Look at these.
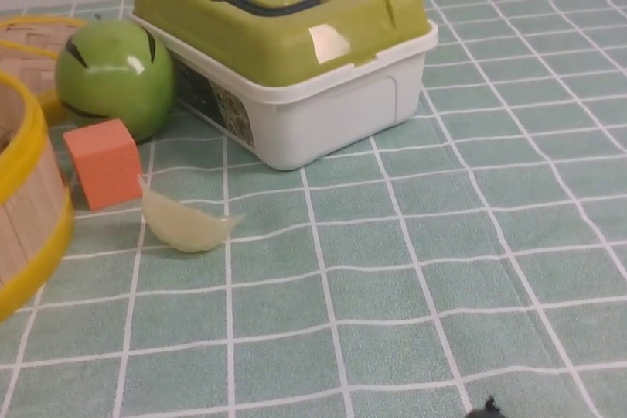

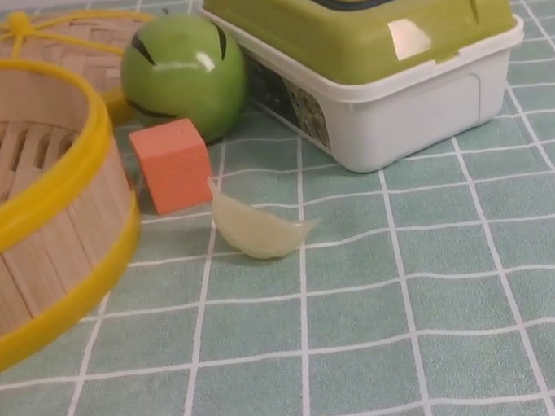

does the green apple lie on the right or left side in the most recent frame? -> left
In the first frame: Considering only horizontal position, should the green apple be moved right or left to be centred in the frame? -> right
